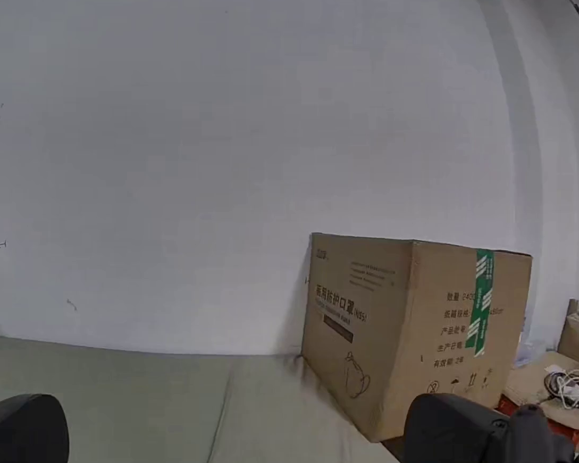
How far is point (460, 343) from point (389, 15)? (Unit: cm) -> approx 156.2 cm
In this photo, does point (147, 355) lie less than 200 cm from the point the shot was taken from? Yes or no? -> yes
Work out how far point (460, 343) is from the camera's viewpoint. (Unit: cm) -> Its depth is about 67.0 cm.
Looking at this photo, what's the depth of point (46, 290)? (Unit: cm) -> It's roughly 87.4 cm from the lens.
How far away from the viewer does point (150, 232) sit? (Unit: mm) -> Close to 1009 mm.
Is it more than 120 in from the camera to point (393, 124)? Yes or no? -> no
